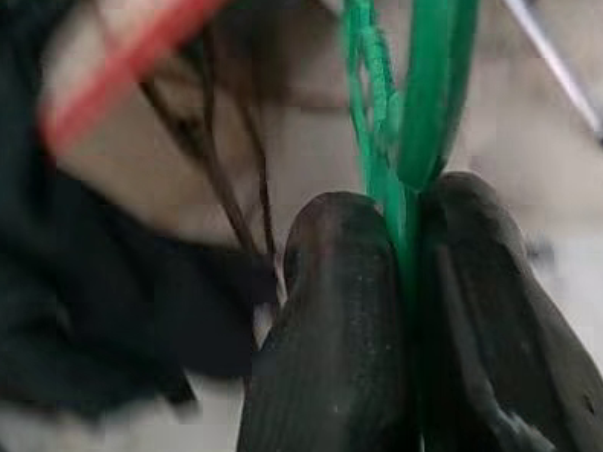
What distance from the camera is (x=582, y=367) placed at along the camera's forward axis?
0.06 metres

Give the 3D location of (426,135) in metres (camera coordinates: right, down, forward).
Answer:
(0.014, -0.010, 0.065)

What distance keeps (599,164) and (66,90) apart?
78.3cm

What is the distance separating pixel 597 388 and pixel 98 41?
471 millimetres

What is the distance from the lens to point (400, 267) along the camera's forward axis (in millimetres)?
76

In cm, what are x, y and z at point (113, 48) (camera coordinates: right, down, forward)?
(-13.3, -12.8, 44.5)

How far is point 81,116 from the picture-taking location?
464 millimetres

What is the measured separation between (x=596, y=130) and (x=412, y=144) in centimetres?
96.0

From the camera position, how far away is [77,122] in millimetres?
469

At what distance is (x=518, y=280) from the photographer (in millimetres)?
65

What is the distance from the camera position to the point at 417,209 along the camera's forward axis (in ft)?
0.26

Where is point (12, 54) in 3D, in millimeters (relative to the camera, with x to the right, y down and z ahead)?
(-231, -139, 507)

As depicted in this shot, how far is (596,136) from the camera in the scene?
36.14 inches

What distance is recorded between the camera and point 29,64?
1.669 feet

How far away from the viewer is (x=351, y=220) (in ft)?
0.26
